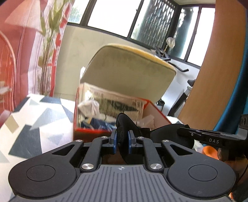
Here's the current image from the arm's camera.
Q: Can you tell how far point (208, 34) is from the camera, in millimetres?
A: That's 1120 mm.
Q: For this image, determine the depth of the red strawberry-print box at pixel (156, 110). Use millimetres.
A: 450 mm or so.
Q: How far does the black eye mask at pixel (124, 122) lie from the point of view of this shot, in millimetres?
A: 147 mm or so.
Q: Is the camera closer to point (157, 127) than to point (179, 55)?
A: yep
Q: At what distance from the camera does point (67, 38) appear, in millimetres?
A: About 1241 mm.
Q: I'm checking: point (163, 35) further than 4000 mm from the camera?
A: nope
